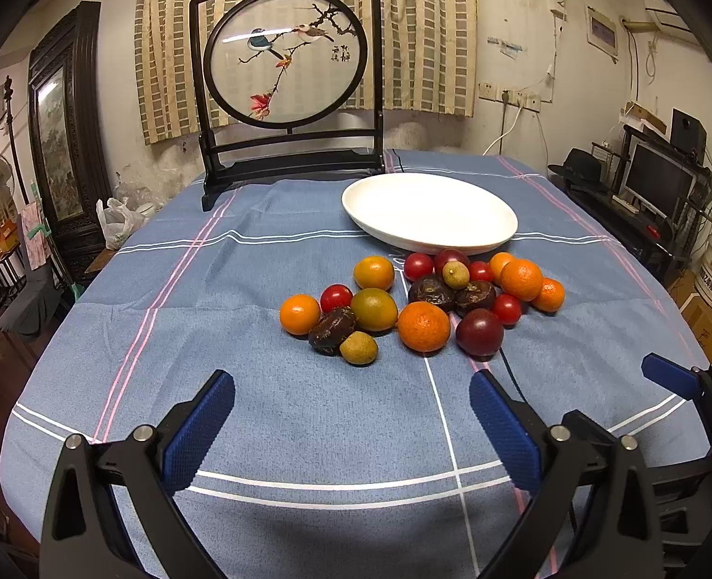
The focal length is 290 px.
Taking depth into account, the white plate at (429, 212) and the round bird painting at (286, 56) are 38.5 centimetres apart.
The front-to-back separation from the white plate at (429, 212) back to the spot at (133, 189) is 70.1 centimetres.
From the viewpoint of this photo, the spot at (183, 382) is 20.2 centimetres away.
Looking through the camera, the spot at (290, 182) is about 52.8 centimetres away.
